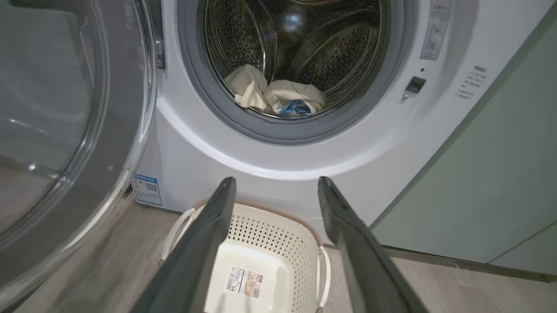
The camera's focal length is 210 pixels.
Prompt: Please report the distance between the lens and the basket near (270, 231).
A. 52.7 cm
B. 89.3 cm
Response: A. 52.7 cm

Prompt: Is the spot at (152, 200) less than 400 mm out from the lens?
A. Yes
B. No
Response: B. No

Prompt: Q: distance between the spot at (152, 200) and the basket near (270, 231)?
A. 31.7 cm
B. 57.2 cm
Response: A. 31.7 cm

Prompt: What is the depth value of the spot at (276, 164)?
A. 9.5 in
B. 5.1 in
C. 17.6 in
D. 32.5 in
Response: C. 17.6 in

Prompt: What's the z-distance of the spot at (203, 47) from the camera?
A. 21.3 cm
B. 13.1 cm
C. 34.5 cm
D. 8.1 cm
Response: C. 34.5 cm

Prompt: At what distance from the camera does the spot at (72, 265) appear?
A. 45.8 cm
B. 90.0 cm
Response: A. 45.8 cm

